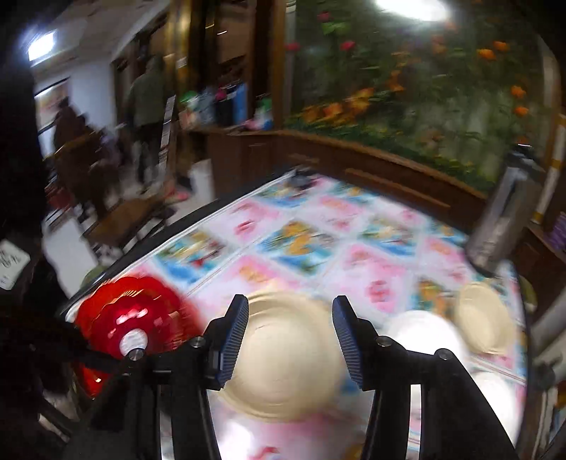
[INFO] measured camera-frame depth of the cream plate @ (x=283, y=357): 9.1 inches.
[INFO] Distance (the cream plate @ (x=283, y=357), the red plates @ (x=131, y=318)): 9.1 inches.
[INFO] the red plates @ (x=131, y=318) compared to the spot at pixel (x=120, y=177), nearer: The red plates @ (x=131, y=318).
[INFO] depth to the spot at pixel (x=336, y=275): 14.1 inches.
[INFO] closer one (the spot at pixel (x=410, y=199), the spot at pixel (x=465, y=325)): The spot at pixel (x=465, y=325).
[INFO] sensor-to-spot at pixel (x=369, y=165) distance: 45.7 inches.
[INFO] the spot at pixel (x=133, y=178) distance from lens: 98.9 inches.
